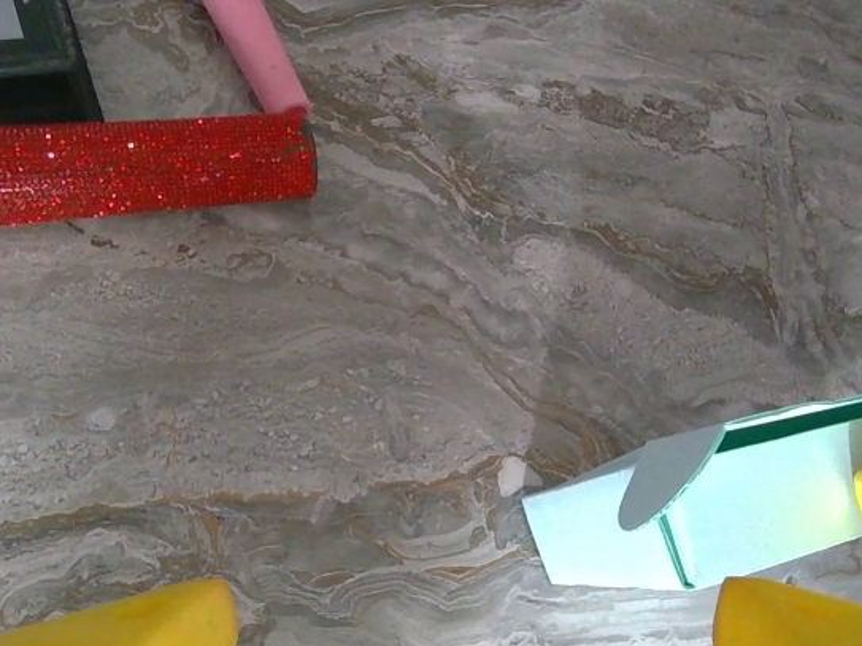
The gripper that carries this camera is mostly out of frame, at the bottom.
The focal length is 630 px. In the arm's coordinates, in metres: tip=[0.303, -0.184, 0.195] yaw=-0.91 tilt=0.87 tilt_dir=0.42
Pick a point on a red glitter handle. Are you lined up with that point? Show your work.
Red glitter handle: at (24, 173)
Spot straight below the gripper: (355, 631)
Error right in the image ≈ -0.147 m
Error up in the image ≈ 0.166 m
Image right, in the arm's axes = (cos(yaw), sin(yaw)) = (cos(-0.91), sin(-0.91)) = (0.614, -0.790)
Image up, in the arm's axes = (-sin(yaw), cos(yaw)) = (0.790, 0.614)
Move = error right · image right + error up · image up = -0.147 · (0.614, -0.790) + 0.166 · (0.790, 0.614) = (0.041, 0.218) m
Goal = tip + move = (0.303, -0.184) + (0.041, 0.218) = (0.344, 0.034) m
Length of the move = √(0.041² + 0.218²) = 0.222 m
Lined up (within 0.02 m)? 0.222 ≥ 0.02, so no
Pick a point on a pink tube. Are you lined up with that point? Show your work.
Pink tube: at (243, 23)
Spot straight below the gripper: (355, 631)
Error right in the image ≈ -0.079 m
Error up in the image ≈ 0.279 m
Image right, in the arm's axes = (cos(yaw), sin(yaw)) = (cos(-0.91), sin(-0.91)) = (0.614, -0.790)
Image up, in the arm's axes = (-sin(yaw), cos(yaw)) = (0.790, 0.614)
Move = error right · image right + error up · image up = -0.079 · (0.614, -0.790) + 0.279 · (0.790, 0.614) = (0.172, 0.234) m
Goal = tip + move = (0.303, -0.184) + (0.172, 0.234) = (0.475, 0.050) m
Length of the move = √(0.172² + 0.234²) = 0.290 m
Lined up (within 0.02 m)? 0.290 ≥ 0.02, so no
